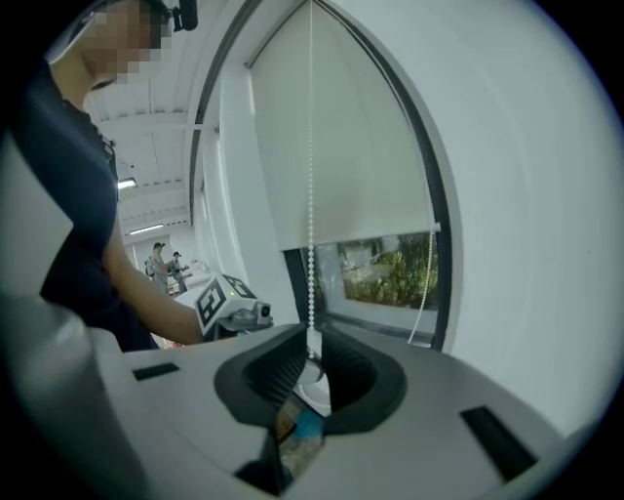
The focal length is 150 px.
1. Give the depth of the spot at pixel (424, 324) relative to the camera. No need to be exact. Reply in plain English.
The spot at pixel (424, 324) sits 59 cm from the camera.
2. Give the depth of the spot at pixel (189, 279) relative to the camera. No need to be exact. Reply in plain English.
The spot at pixel (189, 279) sits 201 cm from the camera.
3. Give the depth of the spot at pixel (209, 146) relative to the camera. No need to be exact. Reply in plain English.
The spot at pixel (209, 146) sits 126 cm from the camera.
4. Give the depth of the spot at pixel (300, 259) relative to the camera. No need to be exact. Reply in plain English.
The spot at pixel (300, 259) sits 93 cm from the camera.
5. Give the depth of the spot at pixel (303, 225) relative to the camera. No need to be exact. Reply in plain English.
The spot at pixel (303, 225) sits 67 cm from the camera.
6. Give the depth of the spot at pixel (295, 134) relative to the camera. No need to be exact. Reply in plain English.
The spot at pixel (295, 134) sits 55 cm from the camera.
